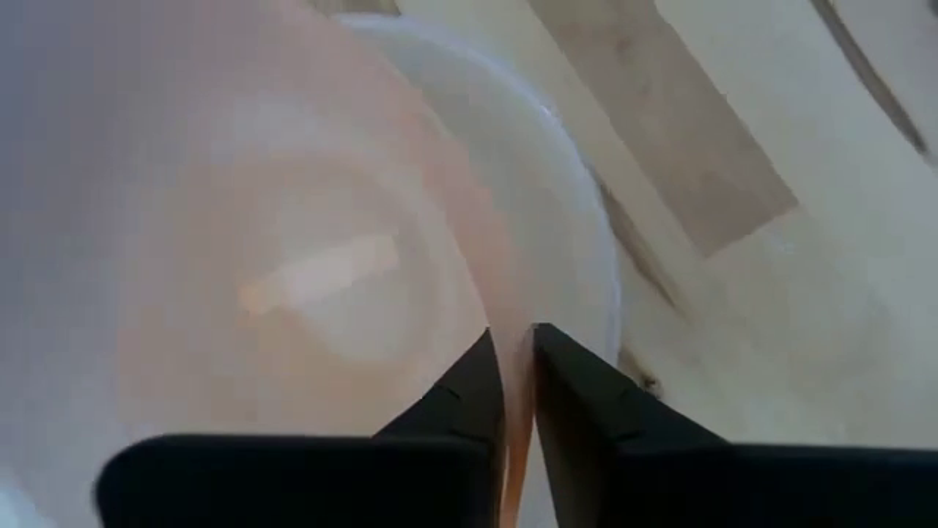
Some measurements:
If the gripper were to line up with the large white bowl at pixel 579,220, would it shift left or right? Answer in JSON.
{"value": "right"}
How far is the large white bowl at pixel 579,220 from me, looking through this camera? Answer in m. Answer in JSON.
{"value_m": 0.215}
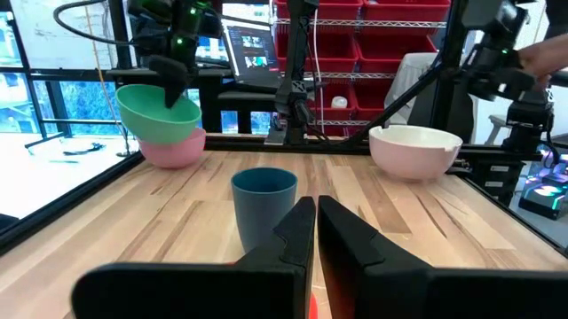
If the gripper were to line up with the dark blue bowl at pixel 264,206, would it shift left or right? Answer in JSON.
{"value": "left"}
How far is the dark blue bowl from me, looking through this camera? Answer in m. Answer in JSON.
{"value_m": 0.303}
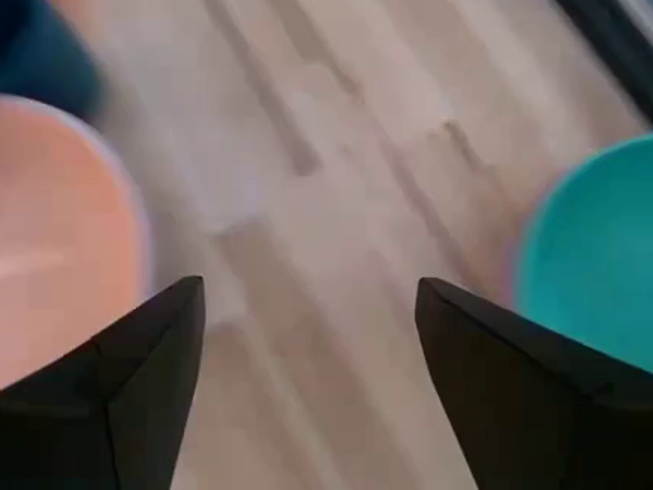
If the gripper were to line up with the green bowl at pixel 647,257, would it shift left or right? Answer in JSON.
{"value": "right"}
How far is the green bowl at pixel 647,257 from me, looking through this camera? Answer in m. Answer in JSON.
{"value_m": 0.281}
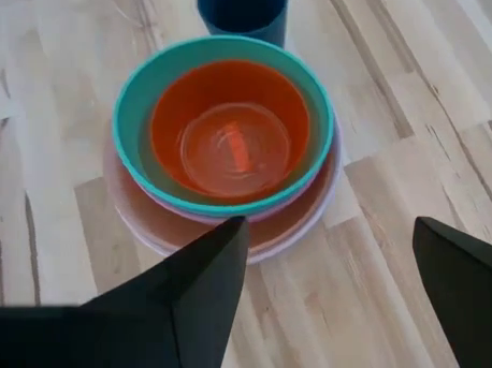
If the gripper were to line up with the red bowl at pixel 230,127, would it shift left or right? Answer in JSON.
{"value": "left"}
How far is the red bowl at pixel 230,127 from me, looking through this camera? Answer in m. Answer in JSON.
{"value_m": 0.307}
